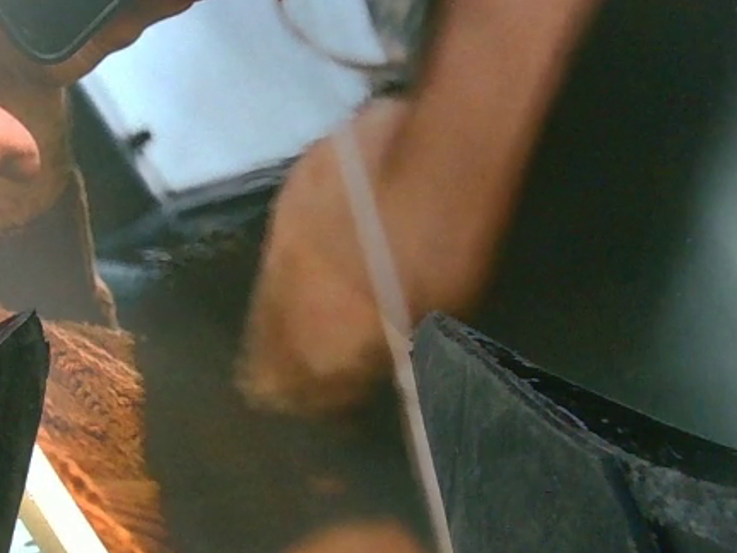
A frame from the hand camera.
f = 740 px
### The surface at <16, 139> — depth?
167 millimeters or so.

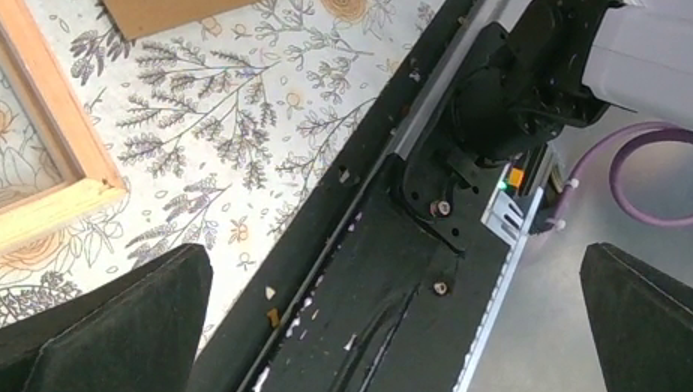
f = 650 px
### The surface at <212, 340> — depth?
357 millimeters or so.

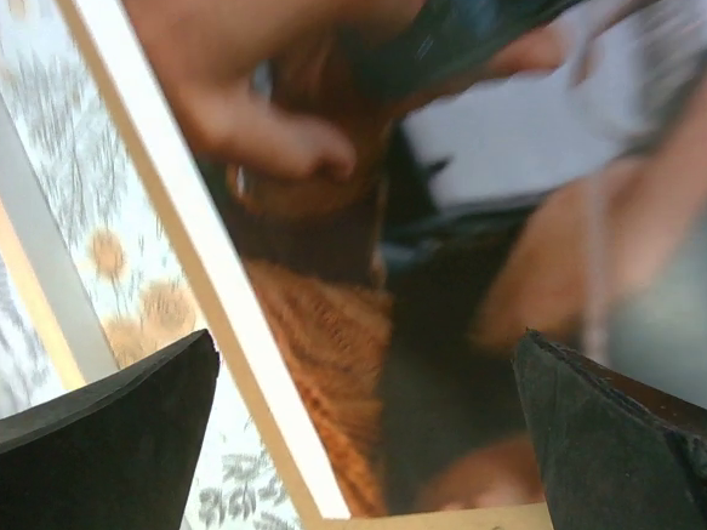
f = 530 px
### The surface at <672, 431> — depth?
74 millimeters or so.

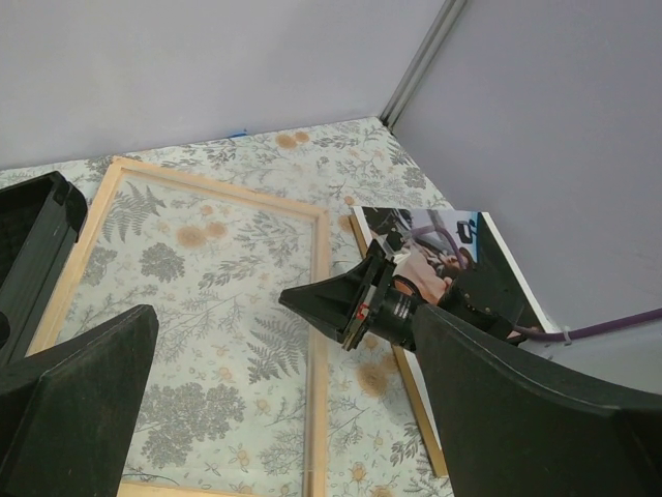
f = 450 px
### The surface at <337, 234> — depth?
721 millimeters or so.

